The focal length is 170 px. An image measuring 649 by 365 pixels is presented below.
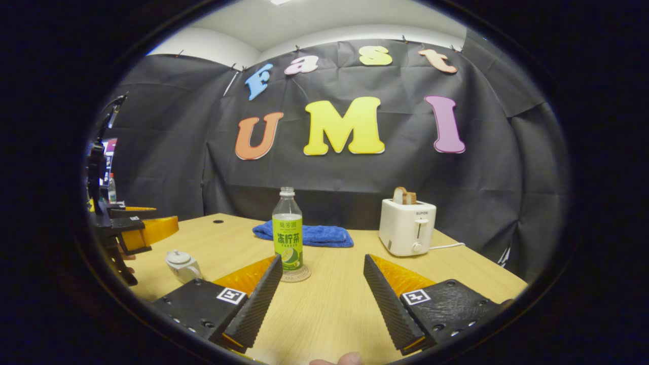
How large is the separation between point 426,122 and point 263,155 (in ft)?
2.625

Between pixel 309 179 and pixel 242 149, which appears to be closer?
pixel 309 179

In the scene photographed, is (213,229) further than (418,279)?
Yes

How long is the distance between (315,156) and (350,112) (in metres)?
0.289

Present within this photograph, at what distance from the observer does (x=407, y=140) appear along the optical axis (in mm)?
569

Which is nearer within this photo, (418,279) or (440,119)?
(418,279)

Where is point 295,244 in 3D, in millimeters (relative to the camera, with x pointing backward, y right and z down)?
(-292, -60, 126)

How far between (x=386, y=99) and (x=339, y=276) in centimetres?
79.2

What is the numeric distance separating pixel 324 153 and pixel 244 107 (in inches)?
30.79

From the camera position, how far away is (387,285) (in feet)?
0.274

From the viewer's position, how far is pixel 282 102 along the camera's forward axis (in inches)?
32.08

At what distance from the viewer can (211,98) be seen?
91.4 cm

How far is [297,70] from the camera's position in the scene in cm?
82.6

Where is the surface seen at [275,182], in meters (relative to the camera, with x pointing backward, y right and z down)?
(-0.755, -0.247, -0.021)

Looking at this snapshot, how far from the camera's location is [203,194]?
94.3 centimetres

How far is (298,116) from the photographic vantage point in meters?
0.761

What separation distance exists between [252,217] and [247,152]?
41.7cm

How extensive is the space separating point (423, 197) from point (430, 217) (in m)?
0.241

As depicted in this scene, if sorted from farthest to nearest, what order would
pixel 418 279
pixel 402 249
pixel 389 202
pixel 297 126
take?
pixel 297 126 → pixel 389 202 → pixel 402 249 → pixel 418 279

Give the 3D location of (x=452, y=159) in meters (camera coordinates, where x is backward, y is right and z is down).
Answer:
(-0.488, 0.494, -0.121)

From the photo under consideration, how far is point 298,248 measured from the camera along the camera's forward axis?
298mm

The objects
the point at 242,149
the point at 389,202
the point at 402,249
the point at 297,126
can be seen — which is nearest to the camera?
the point at 402,249

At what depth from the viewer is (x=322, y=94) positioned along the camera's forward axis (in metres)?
0.735
